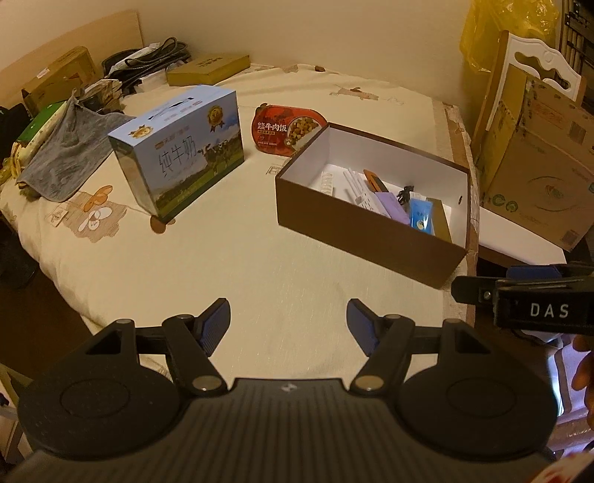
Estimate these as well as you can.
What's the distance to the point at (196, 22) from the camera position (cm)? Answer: Approximately 119.2 cm.
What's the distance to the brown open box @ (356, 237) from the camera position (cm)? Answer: Approximately 46.5 cm.
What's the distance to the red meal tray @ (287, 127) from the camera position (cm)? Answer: Approximately 66.9 cm.
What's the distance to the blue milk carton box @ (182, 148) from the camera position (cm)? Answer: Approximately 50.7 cm.
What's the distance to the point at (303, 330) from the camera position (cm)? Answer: Approximately 41.2 cm.
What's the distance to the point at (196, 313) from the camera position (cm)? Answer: Approximately 43.0 cm.
